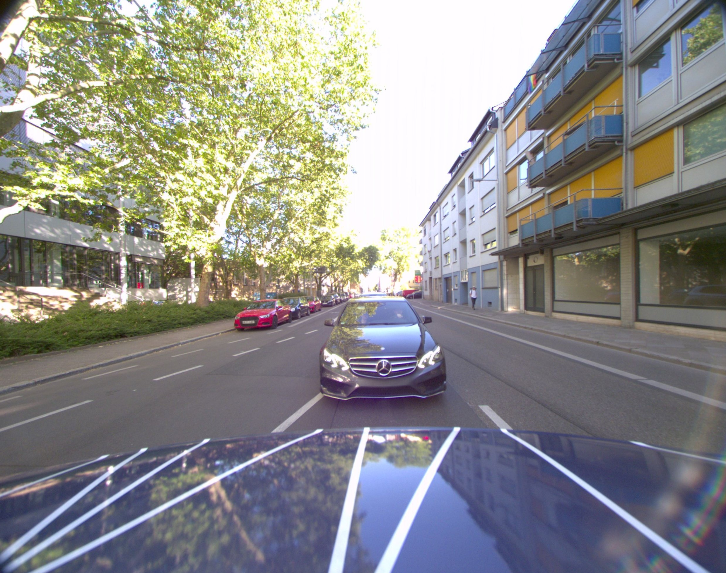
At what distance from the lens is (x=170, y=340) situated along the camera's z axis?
34.0 ft

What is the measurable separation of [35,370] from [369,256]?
4313cm

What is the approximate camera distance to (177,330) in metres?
12.0

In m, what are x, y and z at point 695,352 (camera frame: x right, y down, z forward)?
(7.81, 1.55, 6.05)

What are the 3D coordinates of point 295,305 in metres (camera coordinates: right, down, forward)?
(-4.37, 1.30, 17.60)

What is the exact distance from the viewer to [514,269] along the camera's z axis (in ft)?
54.6

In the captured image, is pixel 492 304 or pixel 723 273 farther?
pixel 492 304

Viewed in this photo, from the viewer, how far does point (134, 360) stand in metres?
7.57

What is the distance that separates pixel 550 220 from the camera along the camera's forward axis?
419 inches

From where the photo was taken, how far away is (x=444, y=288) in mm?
31843

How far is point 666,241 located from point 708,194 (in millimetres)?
2698

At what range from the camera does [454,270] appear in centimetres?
2748

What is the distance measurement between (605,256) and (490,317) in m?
5.91

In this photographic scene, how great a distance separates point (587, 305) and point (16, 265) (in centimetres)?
3187

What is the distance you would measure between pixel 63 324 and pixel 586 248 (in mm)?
19050

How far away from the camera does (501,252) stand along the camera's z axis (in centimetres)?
1555

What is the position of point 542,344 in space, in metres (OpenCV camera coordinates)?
(5.62, 1.81, 8.16)

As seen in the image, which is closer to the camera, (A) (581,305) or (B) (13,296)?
(A) (581,305)

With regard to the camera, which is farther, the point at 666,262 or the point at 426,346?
the point at 666,262

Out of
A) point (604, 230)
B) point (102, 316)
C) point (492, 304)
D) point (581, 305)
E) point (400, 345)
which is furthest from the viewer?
point (492, 304)

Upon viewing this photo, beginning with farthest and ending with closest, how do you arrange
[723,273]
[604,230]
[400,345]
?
[723,273], [604,230], [400,345]

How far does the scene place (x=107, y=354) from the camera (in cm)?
806

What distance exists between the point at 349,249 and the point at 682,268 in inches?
1183
